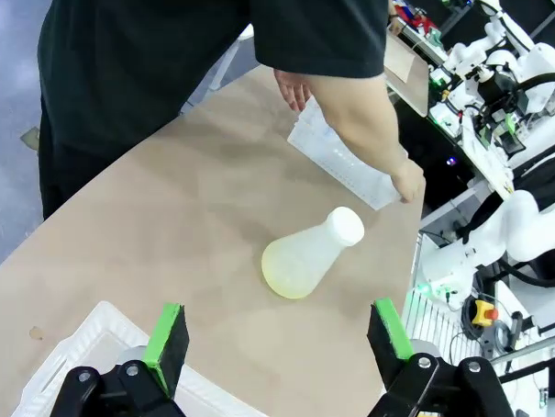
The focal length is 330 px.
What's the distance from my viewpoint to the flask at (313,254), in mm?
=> Approximately 449 millimeters.
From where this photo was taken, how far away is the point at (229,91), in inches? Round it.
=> Approximately 29 inches.
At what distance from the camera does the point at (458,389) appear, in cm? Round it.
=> Approximately 8 centimeters.
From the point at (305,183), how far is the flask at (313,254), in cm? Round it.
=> Approximately 26 centimeters.
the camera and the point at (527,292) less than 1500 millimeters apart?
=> Nope.
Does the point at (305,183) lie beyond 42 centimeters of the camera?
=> Yep.
